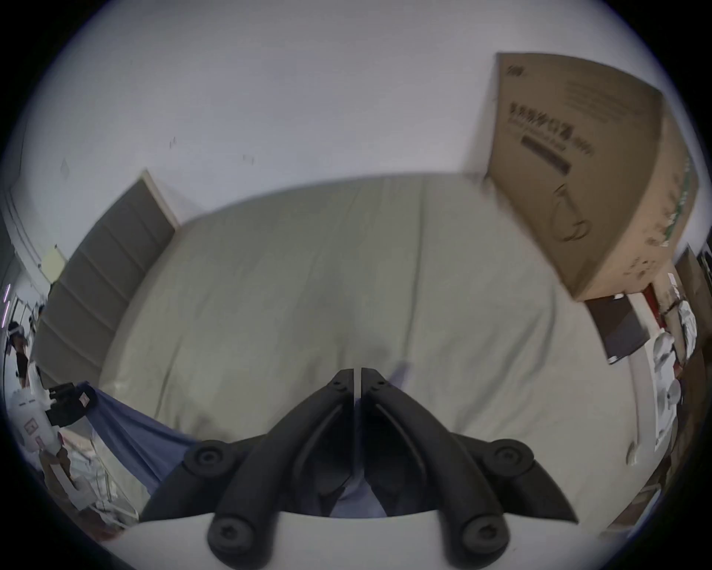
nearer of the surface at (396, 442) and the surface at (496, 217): the surface at (396, 442)
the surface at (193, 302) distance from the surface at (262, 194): 21 inches
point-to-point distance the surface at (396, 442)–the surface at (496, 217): 24 inches
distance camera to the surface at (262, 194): 31 inches
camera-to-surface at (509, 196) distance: 21 inches
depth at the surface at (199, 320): 16 inches
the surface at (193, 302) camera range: 18 inches
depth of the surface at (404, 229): 19 inches
